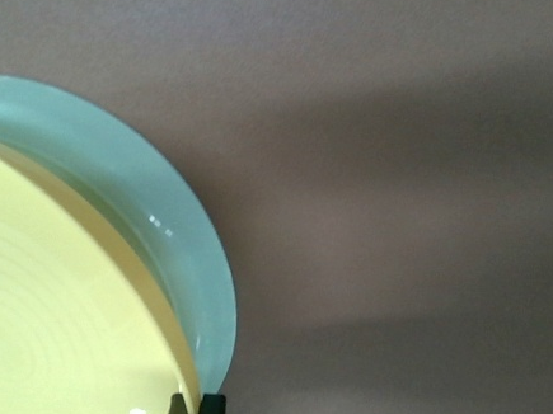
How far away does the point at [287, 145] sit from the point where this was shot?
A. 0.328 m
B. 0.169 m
B. 0.169 m
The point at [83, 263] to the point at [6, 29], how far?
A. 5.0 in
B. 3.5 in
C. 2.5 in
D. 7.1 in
B. 3.5 in
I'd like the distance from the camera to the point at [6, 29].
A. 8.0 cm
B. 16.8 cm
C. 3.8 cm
B. 16.8 cm
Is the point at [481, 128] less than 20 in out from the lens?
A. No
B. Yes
B. Yes
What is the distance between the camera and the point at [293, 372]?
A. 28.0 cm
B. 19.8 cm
B. 19.8 cm
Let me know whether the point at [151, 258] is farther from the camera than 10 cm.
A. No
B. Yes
B. Yes
